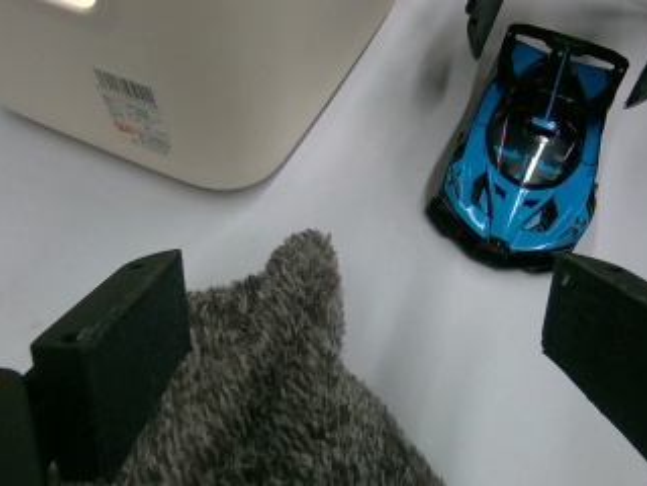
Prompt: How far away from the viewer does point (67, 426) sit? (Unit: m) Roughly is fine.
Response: 0.06 meters

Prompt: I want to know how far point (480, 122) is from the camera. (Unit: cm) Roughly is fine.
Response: 22 centimeters

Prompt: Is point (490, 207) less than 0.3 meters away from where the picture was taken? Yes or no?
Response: yes

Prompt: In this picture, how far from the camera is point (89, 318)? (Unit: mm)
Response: 67 millimeters

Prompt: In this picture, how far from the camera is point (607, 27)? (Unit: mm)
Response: 319 millimeters

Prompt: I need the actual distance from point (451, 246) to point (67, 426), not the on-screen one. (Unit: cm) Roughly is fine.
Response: 17 centimeters

